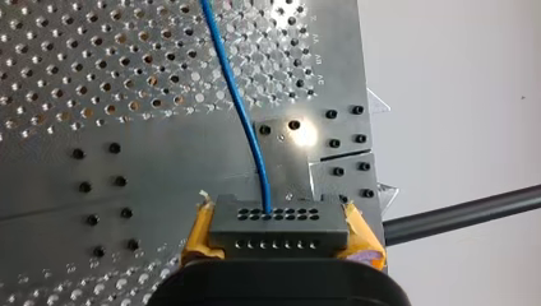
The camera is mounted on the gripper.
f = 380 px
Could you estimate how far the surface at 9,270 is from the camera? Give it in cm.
33.8 cm

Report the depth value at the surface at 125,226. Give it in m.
0.358 m

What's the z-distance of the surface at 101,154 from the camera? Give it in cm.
34.8 cm

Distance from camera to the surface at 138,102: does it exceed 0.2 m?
Yes

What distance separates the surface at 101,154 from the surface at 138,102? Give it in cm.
5.8 cm

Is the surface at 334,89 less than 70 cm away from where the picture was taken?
Yes

